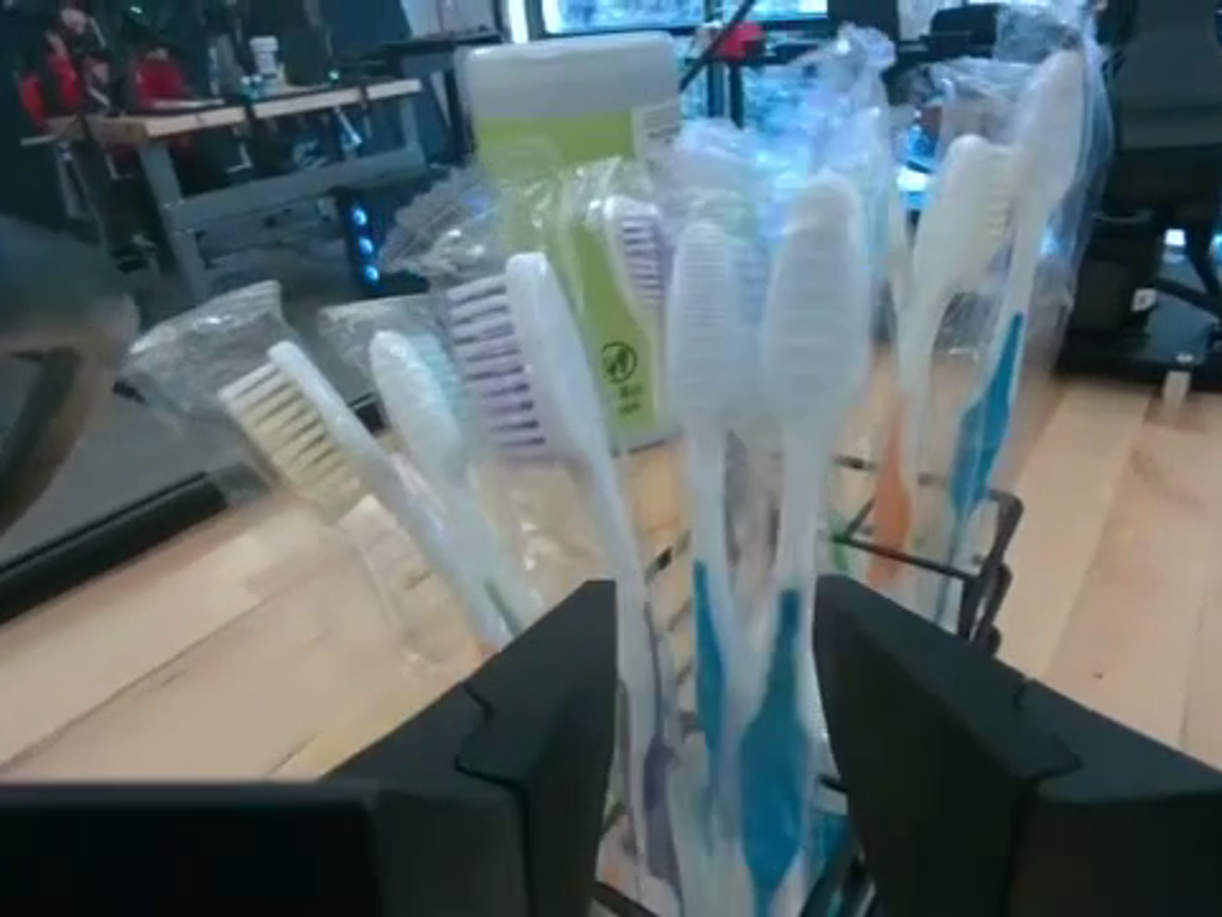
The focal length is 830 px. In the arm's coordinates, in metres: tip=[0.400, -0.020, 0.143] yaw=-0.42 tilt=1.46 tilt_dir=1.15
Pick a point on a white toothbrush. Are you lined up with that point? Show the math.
White toothbrush: pixel (518, 340)
Spot straight below the gripper: (724, 703)
Error right in the image ≈ -0.028 m
Error up in the image ≈ 0.023 m
Image right, in the arm's axes = (cos(yaw), sin(yaw)) = (cos(-0.42), sin(-0.42)) = (0.913, -0.408)
Image up, in the arm's axes = (-sin(yaw), cos(yaw)) = (0.408, 0.913)
Move = error right × image right + error up × image up = -0.028 × (0.913, -0.408) + 0.023 × (0.408, 0.913) = (-0.016, 0.032) m
New position = tip + move = (0.400, -0.020) + (-0.016, 0.032) = (0.384, 0.012) m
Distance to move = √((-0.016)² + 0.032²) = 0.036 m
Lined up (within 0.02 m)? 0.036 ≥ 0.02, so no
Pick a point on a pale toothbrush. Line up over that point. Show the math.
Pale toothbrush: pixel (703, 301)
Spot straight below the gripper: (724, 703)
Error right in the image ≈ -0.001 m
Error up in the image ≈ 0.027 m
Image right, in the arm's axes = (cos(yaw), sin(yaw)) = (cos(-0.42), sin(-0.42)) = (0.913, -0.408)
Image up, in the arm's axes = (-sin(yaw), cos(yaw)) = (0.408, 0.913)
Move = error right × image right + error up × image up = -0.001 × (0.913, -0.408) + 0.027 × (0.408, 0.913) = (0.010, 0.025) m
New position = tip + move = (0.400, -0.020) + (0.010, 0.025) = (0.410, 0.005) m
Distance to move = √(0.010² + 0.025²) = 0.027 m
Lined up before the move (within 0.02 m)? 0.027 ≥ 0.02, so no
